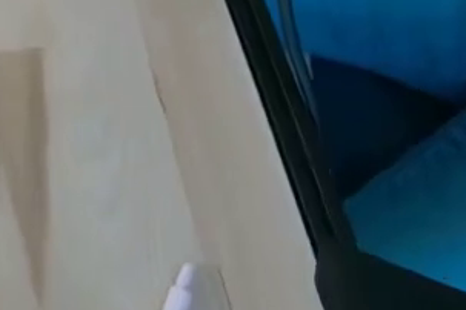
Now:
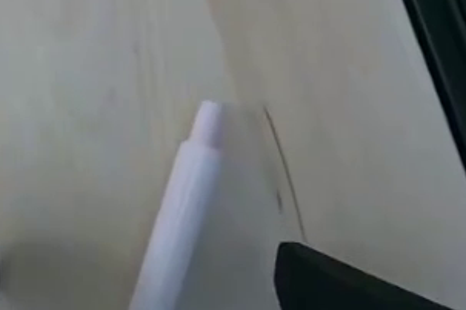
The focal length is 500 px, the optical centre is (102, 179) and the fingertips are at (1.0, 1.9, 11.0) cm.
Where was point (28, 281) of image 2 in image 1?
out of view
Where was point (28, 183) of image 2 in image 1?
[81, 308]
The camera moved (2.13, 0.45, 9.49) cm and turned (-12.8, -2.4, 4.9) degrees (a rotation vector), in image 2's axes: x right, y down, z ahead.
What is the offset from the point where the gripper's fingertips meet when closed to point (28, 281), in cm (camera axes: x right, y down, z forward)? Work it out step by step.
In image 1: out of view, so can't triangulate
Depth ≈ 12.2 cm
Right of the camera = (x - centre x) * depth / focal length = (28 - 102) * 12.2 / 500 = -1.8 cm
Down from the camera = (y - centre y) * depth / focal length = (281 - 179) * 12.2 / 500 = 2.5 cm
Offset = (right, down, depth) - fingertips = (-1.8, 2.5, 12.2) - (1.0, 1.9, 11.0) = (-2.8, 0.6, 1.2) cm
Would closing now pinch that exact spot? maybe
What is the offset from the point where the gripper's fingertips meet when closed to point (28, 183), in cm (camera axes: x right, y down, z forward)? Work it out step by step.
In image 1: (81, 308)
Lens distortion: small
Without the rotation = (81, 308) rotated by (12.8, 2.4, -4.9) degrees = (108, 194)
Parallax in x = 108 - 28 = 80 px
Pixels from centre = 108 - 102 = 6 px
Depth = (focal length * move right - pixels from centre * move ahead) / parallax = (500 * 2.13 - 6 * 9.49) / 80 = (1065 - 56.94) / 80 = 1008.06 / 80 = 12.6 cm
Right of the camera = (x - centre x) * depth / focal length = (28 - 102) * 12.6 / 500 = -1.9 cm
Down from the camera = (y - centre y) * depth / focal length = (183 - 179) * 12.6 / 500 = 0.1 cm
Offset = (right, down, depth) - fingertips = (-1.9, 0.1, 12.6) - (1.0, 1.9, 11.0) = (-2.9, -1.8, 1.6) cm
Would closing now pinch that exact spot? no
